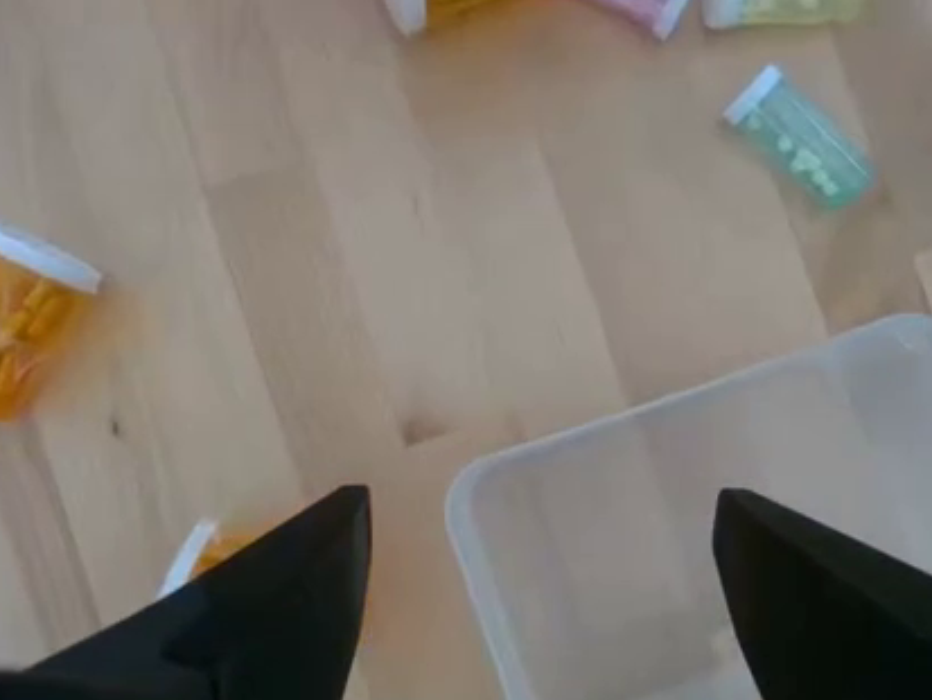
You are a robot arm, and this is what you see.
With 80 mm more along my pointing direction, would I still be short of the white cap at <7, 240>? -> Yep.
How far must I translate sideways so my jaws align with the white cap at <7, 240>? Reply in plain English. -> The lateral offset of the white cap at <7, 240> from the gripper fingertips is 17.9 cm left.
